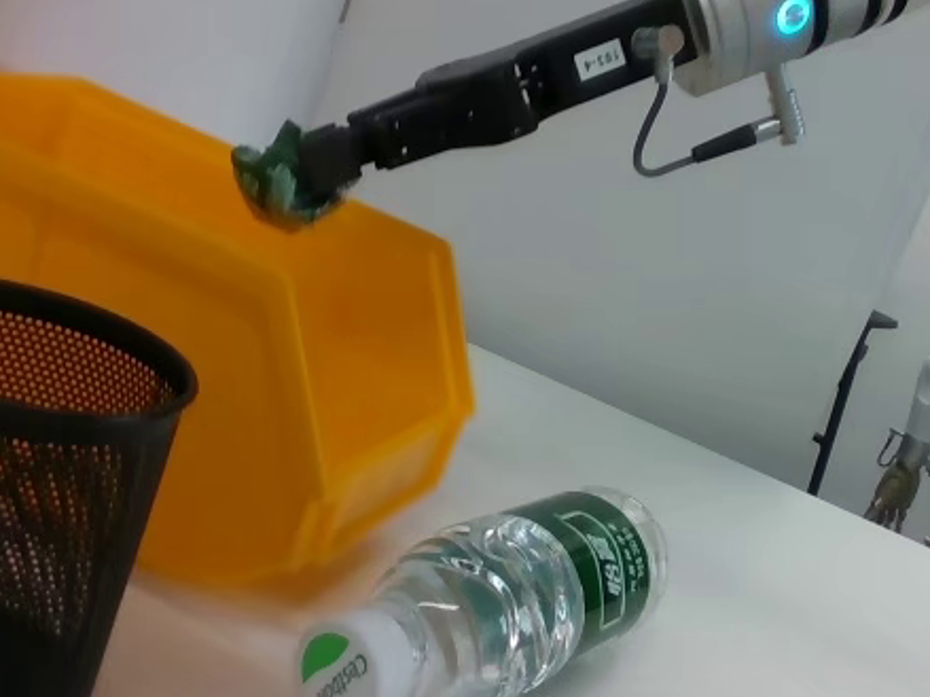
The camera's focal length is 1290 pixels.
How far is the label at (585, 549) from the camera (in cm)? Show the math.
Actual size: about 5.4 cm
Opposite edges: (559, 496), (626, 630)
Size in pixels = sqrt((626 - 559)^2 + (630 - 496)^2) = 150 px
Depth = focal length * actual size / size in pixels = 1290 * 5.4 / 150 = 46.4 cm
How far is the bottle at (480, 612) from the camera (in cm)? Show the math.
Actual size: about 5.8 cm
Opposite edges: (440, 533), (521, 694)
Size in pixels = sqrt((521 - 440)^2 + (694 - 533)^2) = 180 px
Depth = focal length * actual size / size in pixels = 1290 * 5.8 / 180 = 41.6 cm
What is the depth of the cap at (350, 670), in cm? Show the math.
Actual size: about 3.3 cm
Opposite edges: (301, 690), (412, 647)
Size in pixels = sqrt((412 - 301)^2 + (690 - 647)^2) = 119 px
Depth = focal length * actual size / size in pixels = 1290 * 3.3 / 119 = 35.8 cm
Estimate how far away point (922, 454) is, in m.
2.305
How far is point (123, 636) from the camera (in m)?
0.399
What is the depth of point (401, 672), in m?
0.366
